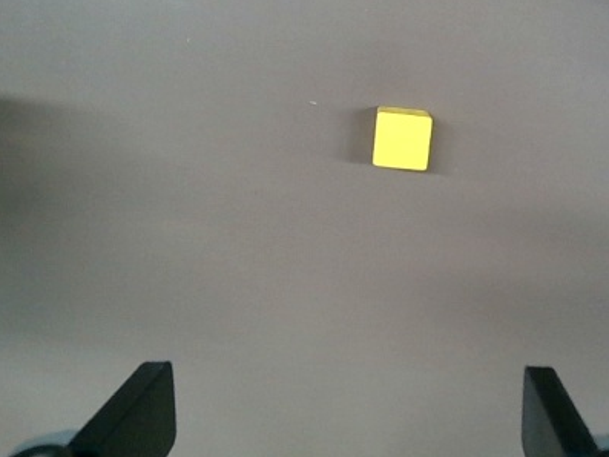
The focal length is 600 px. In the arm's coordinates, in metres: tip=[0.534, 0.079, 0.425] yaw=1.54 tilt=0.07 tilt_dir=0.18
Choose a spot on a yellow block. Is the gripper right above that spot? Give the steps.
Yellow block: at (401, 146)
Where the gripper would land: (371, 148)
Gap right in the image ≈ 0.027 m
Gap up in the image ≈ 0.008 m
Image right, in the arm's axes = (cos(yaw), sin(yaw)) = (cos(1.54), sin(1.54)) = (0.031, 1.000)
Image up, in the arm's axes = (-sin(yaw), cos(yaw)) = (-1.000, 0.031)
Move = gap right × image right + gap up × image up = 0.027 × (0.031, 1.000) + 0.008 × (-1.000, 0.031) = (-0.007, 0.027) m
Goal = tip + move = (0.534, 0.079) + (-0.007, 0.027) = (0.527, 0.106) m
Length of the move = √((-0.007)² + 0.027²) = 0.028 m
Lined up (within 0.02 m)? 0.028 ≥ 0.02, so no
